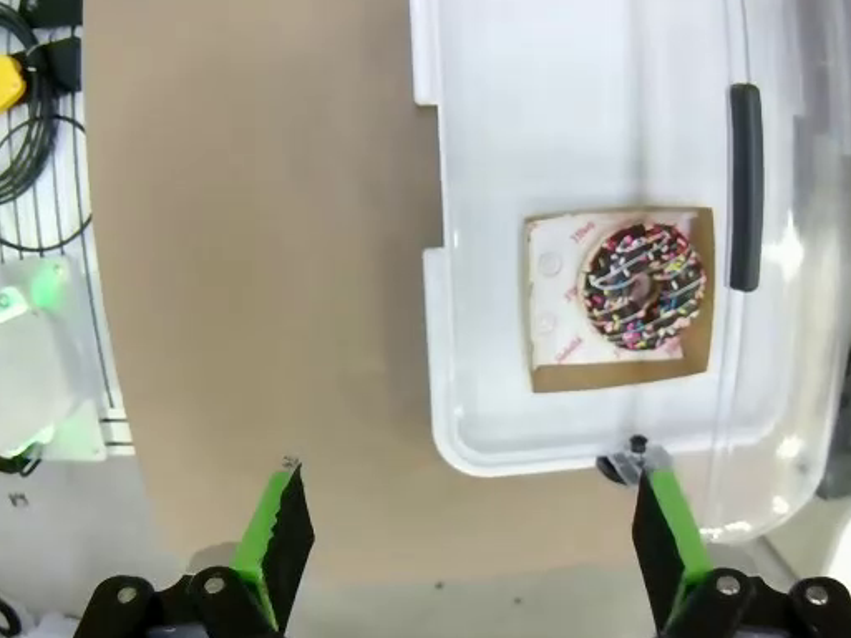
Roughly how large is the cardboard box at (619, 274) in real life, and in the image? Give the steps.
Actual span ≈ 13.0 cm
Endpoints: (619, 209), (619, 385)
Span in the image = 385 − 209 = 176 px
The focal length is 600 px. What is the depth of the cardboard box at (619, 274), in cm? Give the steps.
Distance = focal length × actual span ÷ span in the image = 600 × 13.0 ÷ 176 = 44.3 cm
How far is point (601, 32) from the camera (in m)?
0.39
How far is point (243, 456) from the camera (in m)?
0.47
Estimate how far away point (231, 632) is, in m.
0.08
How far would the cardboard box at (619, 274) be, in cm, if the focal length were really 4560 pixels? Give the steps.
Distance = focal length × actual span ÷ span in the image = 4560 × 13.0 ÷ 176 = 336.8 cm
